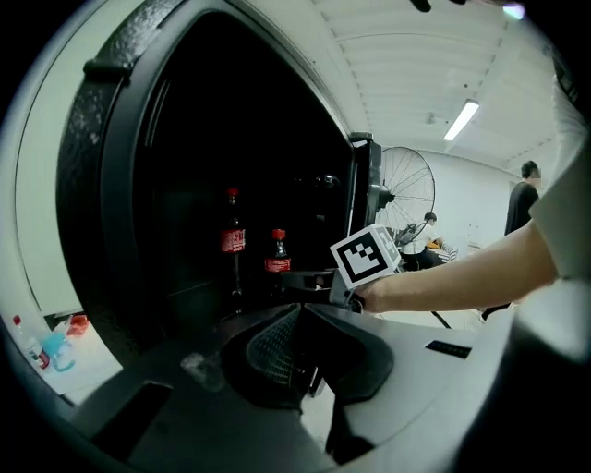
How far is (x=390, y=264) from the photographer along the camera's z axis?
0.527ft

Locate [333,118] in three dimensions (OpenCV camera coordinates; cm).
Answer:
(5.2, -16.4, 15.7)

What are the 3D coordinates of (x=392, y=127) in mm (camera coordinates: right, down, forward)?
(1938, -2192, 2054)

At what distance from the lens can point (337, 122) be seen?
0.17 m

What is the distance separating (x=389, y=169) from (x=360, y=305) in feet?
3.30

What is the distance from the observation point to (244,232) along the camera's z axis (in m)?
0.27

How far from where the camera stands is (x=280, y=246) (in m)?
0.31

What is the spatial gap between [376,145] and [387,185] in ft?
2.56

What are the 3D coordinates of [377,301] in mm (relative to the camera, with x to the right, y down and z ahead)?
(135, 110, 204)

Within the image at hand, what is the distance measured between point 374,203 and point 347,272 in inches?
7.33

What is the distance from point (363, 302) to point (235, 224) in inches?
10.75

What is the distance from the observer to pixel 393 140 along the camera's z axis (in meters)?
2.42

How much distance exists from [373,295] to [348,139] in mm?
281

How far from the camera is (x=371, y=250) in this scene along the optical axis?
0.17m

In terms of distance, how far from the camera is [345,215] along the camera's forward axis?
0.30m

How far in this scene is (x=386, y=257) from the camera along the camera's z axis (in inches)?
6.48

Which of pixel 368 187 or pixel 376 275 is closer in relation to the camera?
pixel 376 275

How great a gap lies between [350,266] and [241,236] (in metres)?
0.20

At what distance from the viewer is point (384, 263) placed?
16.4 cm
